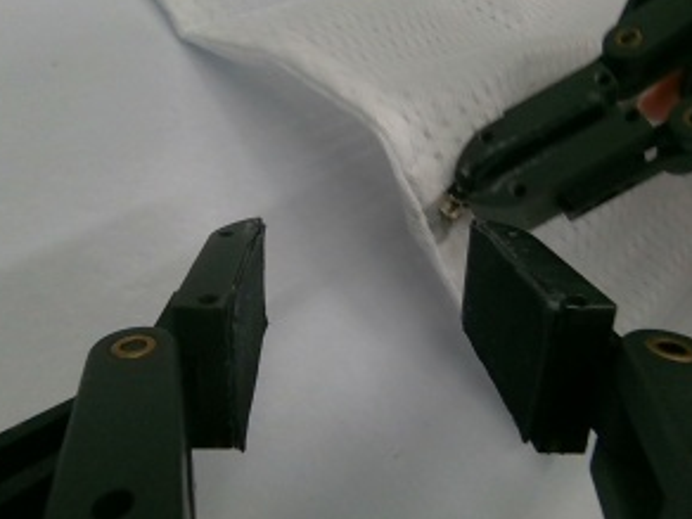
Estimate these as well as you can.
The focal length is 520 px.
Is the surface at column 93, row 380 further away from the camera than the surface at column 27, row 55?
(A) No (B) Yes
A

I wonder if the surface at column 586, row 148 is further away from the camera than the surface at column 141, row 46.
(A) No (B) Yes
A

Next: the surface at column 593, row 136 or the surface at column 363, row 261, which is closer to the camera?
(A) the surface at column 593, row 136 (B) the surface at column 363, row 261
A

how far apart the surface at column 586, row 148 and the surface at column 93, row 380
(A) 10.9 cm (B) 19.2 cm (C) 6.2 cm
A

Give me the range from the camera to the surface at column 214, row 112.
(A) 82.3 cm (B) 47.8 cm (C) 16.1 cm (D) 27.8 cm
C

Please estimate how far the surface at column 214, row 112 lies from the surface at column 363, row 261.
(A) 6.7 cm (B) 2.2 cm (C) 3.8 cm
A

